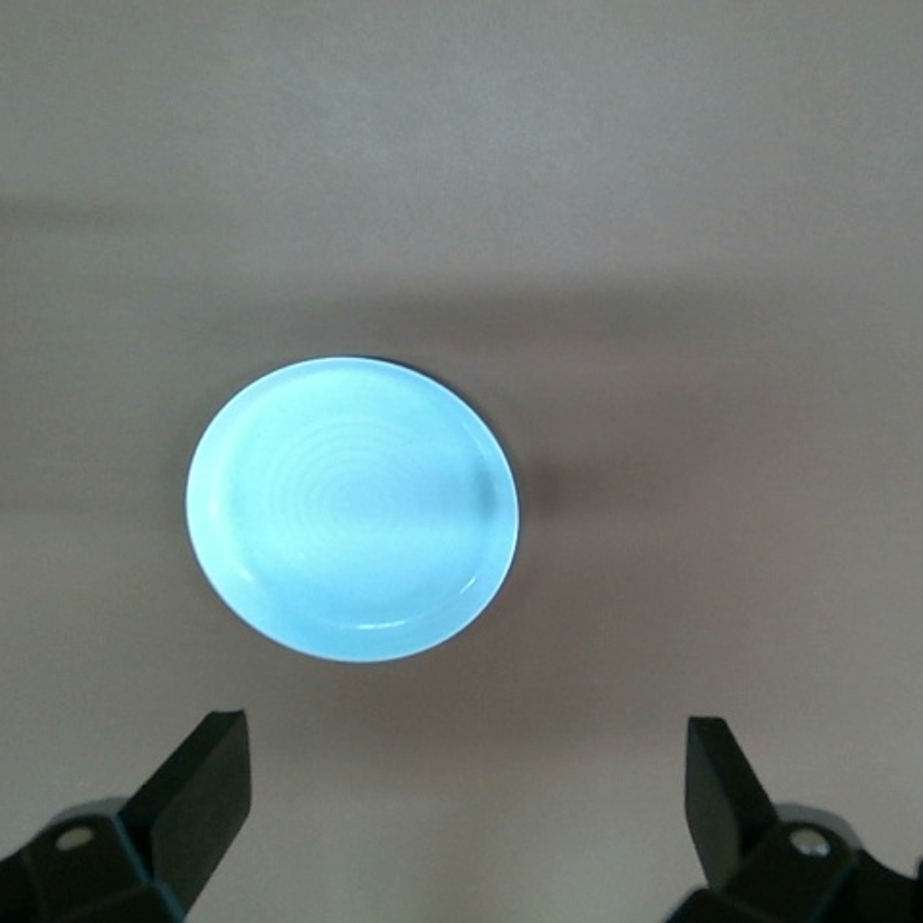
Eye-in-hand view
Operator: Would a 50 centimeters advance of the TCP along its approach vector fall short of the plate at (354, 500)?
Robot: no
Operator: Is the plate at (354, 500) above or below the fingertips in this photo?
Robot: above
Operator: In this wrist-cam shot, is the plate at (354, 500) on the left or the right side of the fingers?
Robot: left
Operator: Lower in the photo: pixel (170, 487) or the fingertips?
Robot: the fingertips
